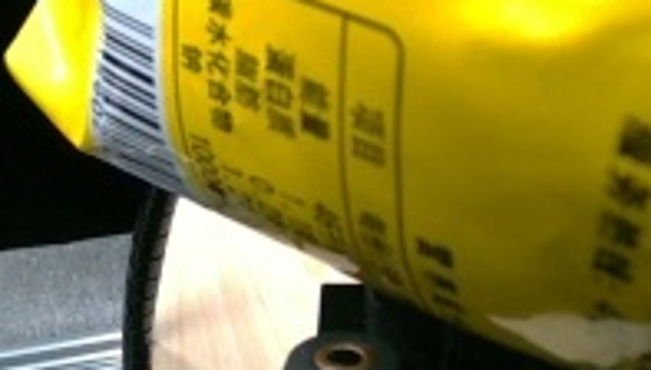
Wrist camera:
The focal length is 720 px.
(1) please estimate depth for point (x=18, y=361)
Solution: It's 118.2 centimetres away.
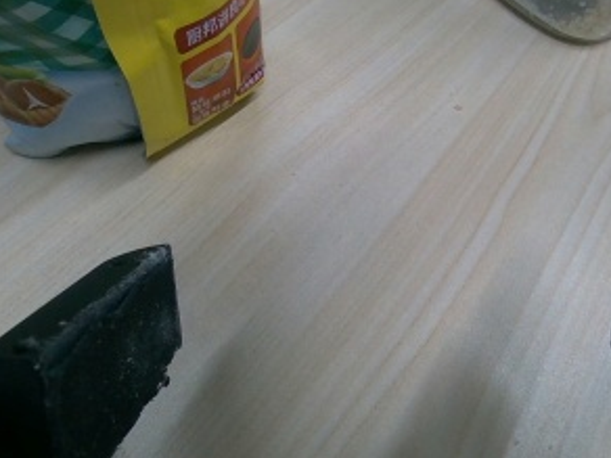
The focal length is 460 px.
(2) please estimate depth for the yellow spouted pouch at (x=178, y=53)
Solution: It's 11.1 centimetres away.
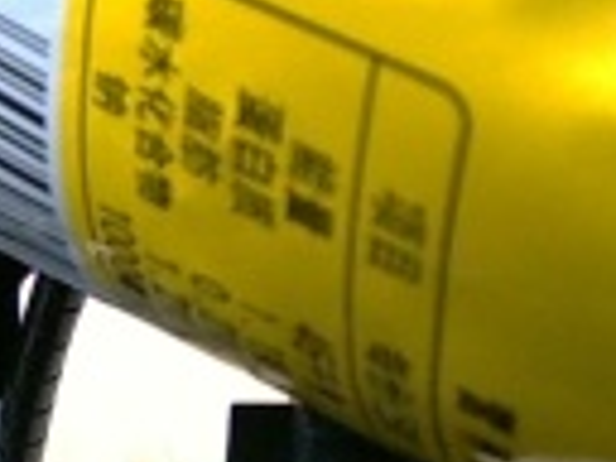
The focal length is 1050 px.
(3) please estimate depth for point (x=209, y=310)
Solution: It's 7.2 centimetres away.
